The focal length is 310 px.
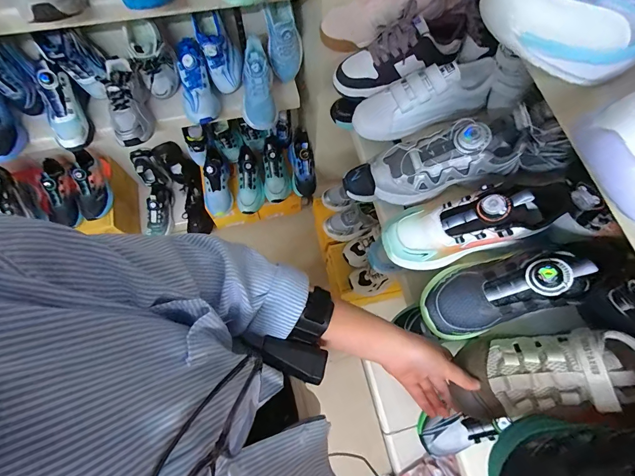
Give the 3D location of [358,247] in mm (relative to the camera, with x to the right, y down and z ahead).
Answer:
(143, 33, 1080)

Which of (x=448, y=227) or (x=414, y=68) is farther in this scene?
(x=414, y=68)

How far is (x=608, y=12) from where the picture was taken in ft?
0.659

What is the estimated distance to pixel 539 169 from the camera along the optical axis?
1.559 feet

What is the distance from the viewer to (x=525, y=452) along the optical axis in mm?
367

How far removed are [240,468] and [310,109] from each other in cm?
108.4

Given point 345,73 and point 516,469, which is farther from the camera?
point 345,73

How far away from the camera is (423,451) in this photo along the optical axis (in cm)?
112.0

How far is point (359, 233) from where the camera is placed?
1149mm

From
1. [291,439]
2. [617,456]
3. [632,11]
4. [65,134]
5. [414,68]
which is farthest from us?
[65,134]

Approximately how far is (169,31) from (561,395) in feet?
3.635

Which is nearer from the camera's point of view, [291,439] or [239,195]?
[291,439]

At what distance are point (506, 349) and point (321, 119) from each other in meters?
0.944

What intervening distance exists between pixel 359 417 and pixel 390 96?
119.0 centimetres

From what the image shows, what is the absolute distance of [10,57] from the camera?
2.504ft

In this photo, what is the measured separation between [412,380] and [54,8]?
830 mm

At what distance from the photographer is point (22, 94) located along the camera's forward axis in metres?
0.796

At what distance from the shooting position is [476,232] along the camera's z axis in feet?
1.345

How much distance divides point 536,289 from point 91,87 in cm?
112.2

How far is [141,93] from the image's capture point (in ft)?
2.837

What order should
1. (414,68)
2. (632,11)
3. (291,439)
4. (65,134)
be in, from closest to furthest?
(632,11) → (291,439) → (414,68) → (65,134)

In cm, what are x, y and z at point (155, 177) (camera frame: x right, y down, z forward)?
(-68.1, -25.7, 132.0)

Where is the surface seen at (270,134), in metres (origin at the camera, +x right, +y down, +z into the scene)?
(-0.178, -0.392, 1.183)
